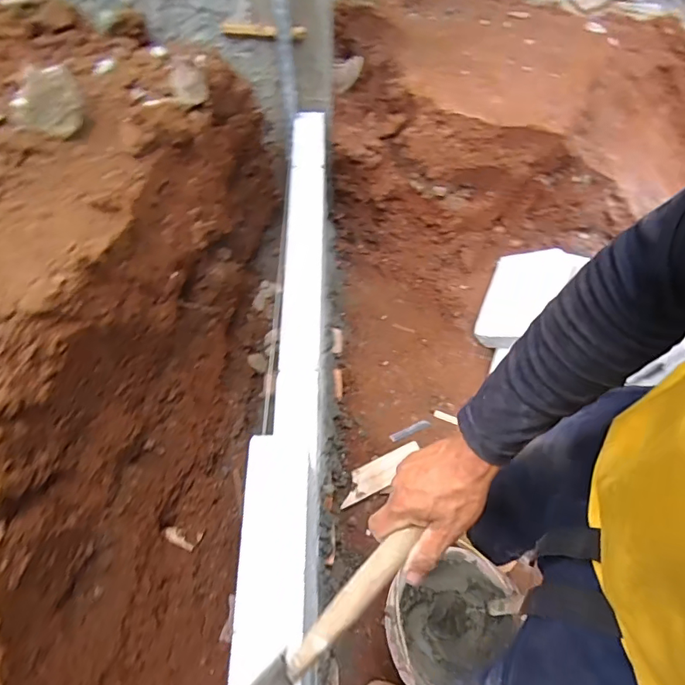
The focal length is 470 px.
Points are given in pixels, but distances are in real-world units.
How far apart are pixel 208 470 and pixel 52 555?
39.7 cm

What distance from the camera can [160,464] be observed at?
3.230ft

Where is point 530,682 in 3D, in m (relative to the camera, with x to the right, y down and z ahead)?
(0.194, 0.351, 0.479)

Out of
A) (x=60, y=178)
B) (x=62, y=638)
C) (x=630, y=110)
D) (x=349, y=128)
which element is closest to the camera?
(x=62, y=638)

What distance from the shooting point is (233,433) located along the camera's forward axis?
1.240 m

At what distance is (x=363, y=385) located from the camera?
1.427 metres

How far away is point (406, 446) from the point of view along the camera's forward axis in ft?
4.323

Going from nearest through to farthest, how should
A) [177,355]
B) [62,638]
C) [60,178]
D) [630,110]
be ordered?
[62,638], [60,178], [177,355], [630,110]

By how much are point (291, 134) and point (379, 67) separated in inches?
30.94

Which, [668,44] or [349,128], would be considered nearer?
[349,128]

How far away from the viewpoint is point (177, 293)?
0.966 meters

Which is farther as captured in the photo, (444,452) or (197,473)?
(197,473)

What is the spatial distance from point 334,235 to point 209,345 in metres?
0.719

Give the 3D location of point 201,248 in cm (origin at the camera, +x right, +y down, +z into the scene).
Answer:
(-32.6, -21.8, 108.8)

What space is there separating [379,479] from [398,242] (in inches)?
30.44

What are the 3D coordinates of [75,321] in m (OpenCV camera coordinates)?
(-0.407, -0.032, 0.717)

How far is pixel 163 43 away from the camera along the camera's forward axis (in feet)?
3.885

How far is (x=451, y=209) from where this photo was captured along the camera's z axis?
4.789 ft

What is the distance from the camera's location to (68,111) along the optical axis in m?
0.877

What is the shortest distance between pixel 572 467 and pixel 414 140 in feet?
3.677

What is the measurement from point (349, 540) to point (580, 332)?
1.003 m

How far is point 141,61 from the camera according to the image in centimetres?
110.0

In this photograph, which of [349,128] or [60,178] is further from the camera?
[349,128]
